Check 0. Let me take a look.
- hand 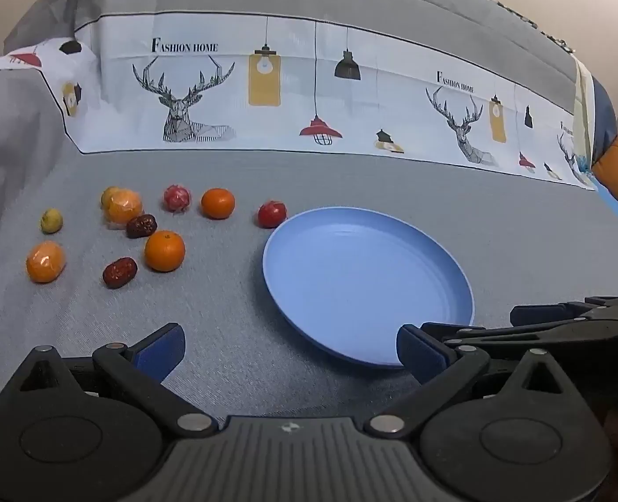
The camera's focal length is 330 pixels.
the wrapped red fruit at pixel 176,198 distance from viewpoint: 33 cm
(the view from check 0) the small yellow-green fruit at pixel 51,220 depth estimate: 27 cm
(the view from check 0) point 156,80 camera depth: 50 cm
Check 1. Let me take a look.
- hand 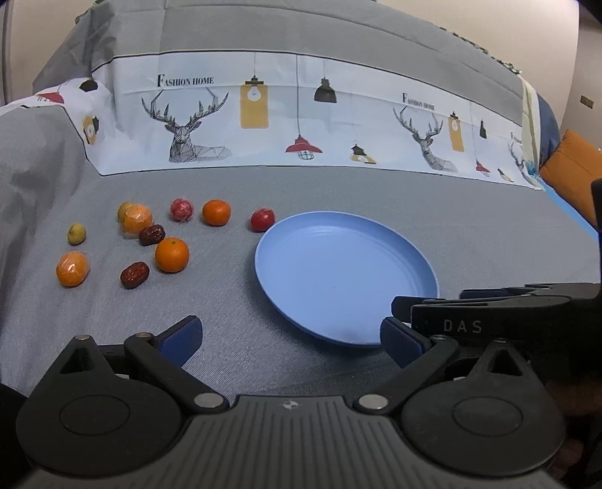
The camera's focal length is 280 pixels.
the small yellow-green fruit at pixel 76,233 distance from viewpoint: 27 cm
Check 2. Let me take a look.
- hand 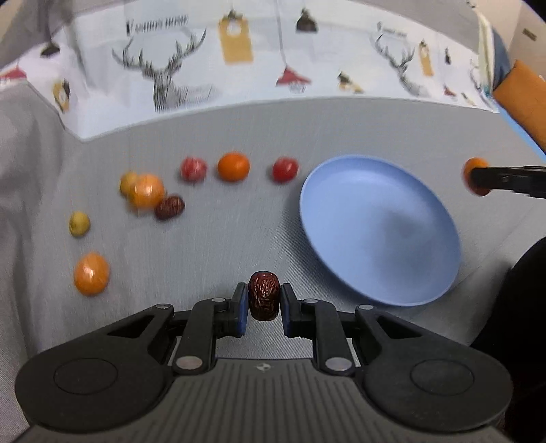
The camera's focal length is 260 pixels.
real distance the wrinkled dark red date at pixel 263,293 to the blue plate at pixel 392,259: 17 cm
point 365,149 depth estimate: 36 cm
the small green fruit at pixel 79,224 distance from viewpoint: 22 cm
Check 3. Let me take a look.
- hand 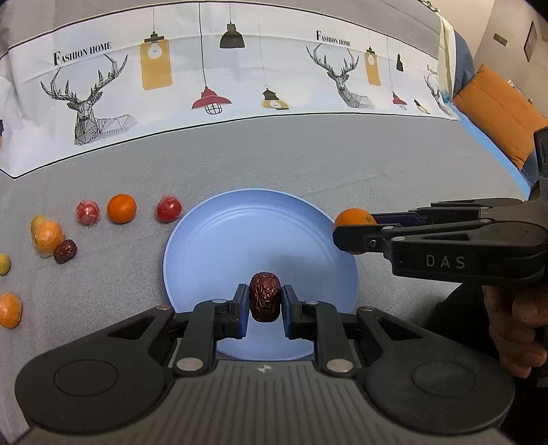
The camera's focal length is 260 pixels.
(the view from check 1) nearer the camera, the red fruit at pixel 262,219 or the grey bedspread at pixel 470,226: The red fruit
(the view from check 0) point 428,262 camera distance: 34 cm
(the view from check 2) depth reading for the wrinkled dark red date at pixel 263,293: 14 cm
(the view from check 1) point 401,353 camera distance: 11 cm
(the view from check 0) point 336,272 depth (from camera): 31 cm
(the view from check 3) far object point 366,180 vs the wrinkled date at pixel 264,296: Point 366,180
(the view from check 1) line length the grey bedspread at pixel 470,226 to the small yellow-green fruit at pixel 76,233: 63 cm
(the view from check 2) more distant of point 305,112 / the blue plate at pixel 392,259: Point 305,112
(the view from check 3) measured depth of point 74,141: 34 cm
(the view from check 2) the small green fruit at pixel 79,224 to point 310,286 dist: 25 cm
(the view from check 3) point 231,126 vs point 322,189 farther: Point 231,126
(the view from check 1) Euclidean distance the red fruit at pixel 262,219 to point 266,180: 14 cm
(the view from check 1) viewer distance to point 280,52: 53 cm
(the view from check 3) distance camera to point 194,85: 45 cm
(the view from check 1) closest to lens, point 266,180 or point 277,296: Point 277,296
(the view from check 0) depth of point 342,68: 58 cm
